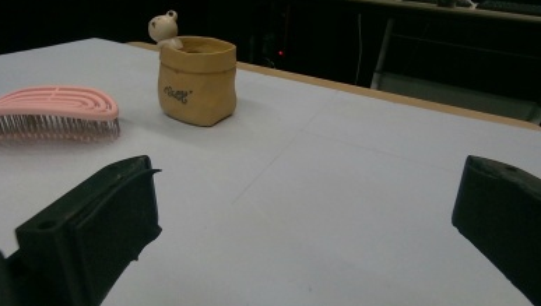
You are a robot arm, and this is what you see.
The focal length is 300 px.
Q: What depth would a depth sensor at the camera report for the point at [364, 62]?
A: 1.663 m.
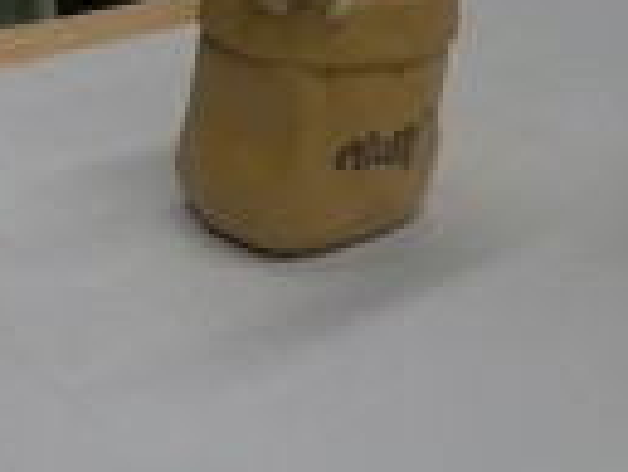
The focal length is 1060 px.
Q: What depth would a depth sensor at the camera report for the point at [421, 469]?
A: 0.246 m.
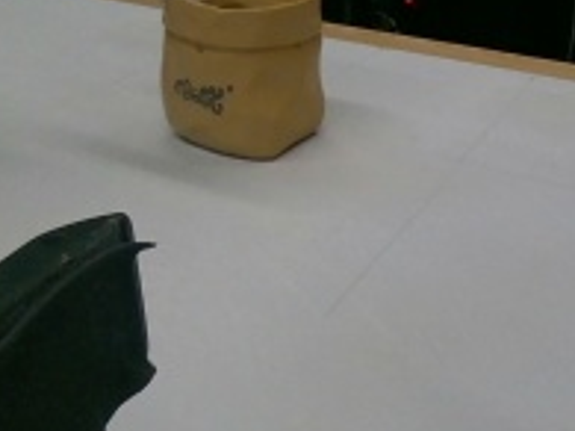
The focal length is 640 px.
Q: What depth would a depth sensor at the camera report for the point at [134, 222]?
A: 0.291 m.
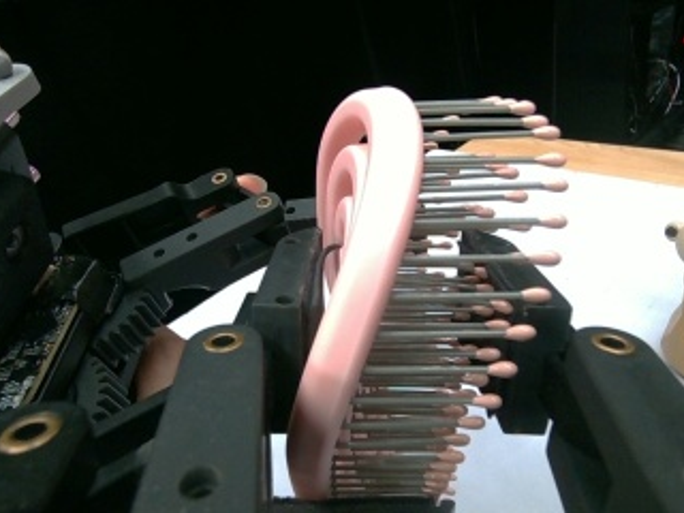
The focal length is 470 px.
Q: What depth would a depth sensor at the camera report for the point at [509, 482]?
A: 0.244 m.
